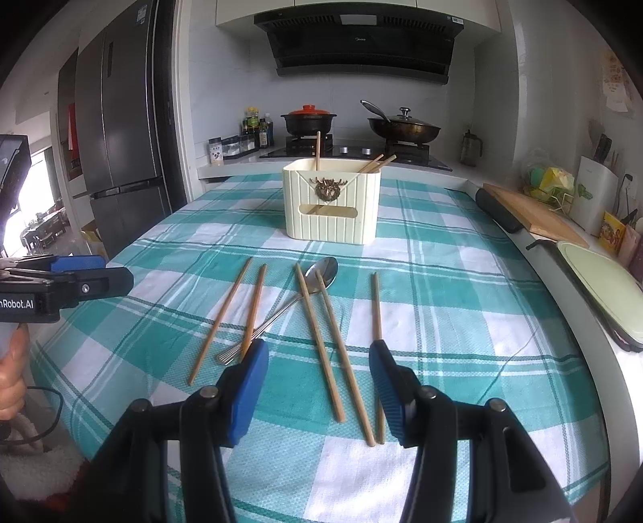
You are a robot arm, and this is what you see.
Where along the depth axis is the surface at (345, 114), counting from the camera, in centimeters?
About 112.0 centimeters.
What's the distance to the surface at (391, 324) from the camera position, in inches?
About 10.7 inches.
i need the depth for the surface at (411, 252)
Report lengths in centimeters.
About 40.0 centimeters from the camera.
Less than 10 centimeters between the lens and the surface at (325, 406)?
Nope.
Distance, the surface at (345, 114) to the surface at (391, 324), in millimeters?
approx 1266 millimeters
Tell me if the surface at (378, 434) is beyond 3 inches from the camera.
Yep.
